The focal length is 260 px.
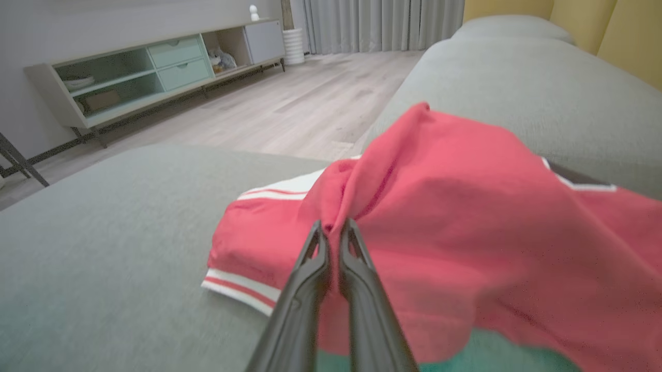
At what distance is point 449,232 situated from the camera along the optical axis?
0.115 m

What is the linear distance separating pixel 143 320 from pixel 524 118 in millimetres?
515

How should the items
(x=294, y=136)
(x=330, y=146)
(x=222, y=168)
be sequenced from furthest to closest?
(x=294, y=136) > (x=330, y=146) > (x=222, y=168)

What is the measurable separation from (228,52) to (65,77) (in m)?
1.289

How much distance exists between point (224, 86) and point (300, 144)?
1781mm

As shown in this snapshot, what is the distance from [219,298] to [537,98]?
0.546 m

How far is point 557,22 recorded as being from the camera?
56.91 inches

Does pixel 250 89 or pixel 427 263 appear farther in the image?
pixel 250 89

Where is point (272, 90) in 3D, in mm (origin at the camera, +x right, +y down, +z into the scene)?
(-492, -970, 2113)

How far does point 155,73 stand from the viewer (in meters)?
1.658

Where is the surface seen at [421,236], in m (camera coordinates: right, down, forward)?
(0.041, 0.014, 0.118)

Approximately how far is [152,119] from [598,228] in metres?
2.398

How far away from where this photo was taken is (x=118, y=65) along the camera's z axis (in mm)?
1673

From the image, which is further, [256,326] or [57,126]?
[57,126]

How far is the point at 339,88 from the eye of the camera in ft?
6.397

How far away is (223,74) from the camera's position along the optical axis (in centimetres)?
209.4

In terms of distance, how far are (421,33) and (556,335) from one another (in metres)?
3.496

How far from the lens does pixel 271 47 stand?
2437 millimetres

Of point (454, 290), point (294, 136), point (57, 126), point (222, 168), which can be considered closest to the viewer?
point (454, 290)

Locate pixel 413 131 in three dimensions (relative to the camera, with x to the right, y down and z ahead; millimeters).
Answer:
(46, -43, 143)

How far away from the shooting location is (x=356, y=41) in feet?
10.335

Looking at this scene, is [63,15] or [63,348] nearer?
[63,348]

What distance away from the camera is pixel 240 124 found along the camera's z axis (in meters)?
1.554
